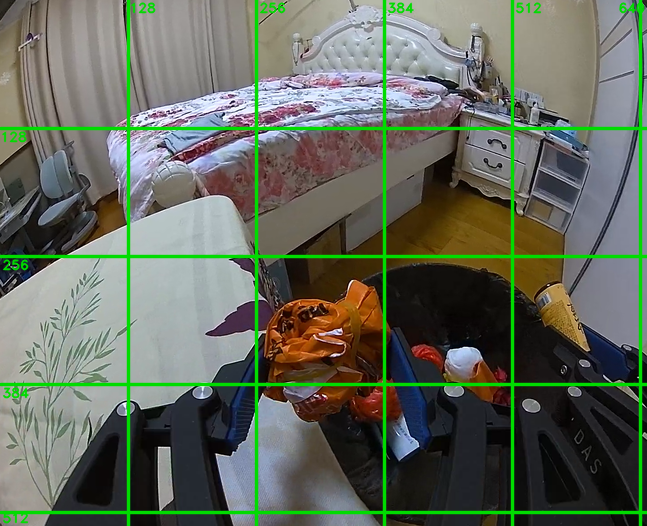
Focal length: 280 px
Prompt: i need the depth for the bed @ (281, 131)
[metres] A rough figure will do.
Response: approx. 0.65m

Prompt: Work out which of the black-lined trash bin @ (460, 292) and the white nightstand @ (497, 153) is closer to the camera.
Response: the black-lined trash bin

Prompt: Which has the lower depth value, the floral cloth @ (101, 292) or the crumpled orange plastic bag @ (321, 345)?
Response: the crumpled orange plastic bag

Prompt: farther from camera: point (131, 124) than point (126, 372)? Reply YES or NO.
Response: YES

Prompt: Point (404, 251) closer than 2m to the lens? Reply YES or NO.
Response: YES

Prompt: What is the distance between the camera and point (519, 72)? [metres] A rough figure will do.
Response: approx. 1.16m

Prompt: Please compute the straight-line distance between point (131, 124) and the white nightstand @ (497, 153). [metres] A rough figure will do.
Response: approx. 2.25m

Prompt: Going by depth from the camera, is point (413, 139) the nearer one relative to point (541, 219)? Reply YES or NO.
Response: YES

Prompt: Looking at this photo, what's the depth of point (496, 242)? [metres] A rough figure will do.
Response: approx. 1.20m

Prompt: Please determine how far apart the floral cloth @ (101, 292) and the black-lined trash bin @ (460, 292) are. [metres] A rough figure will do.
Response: approx. 0.40m

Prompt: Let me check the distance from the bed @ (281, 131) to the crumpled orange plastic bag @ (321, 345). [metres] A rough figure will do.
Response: approx. 0.68m

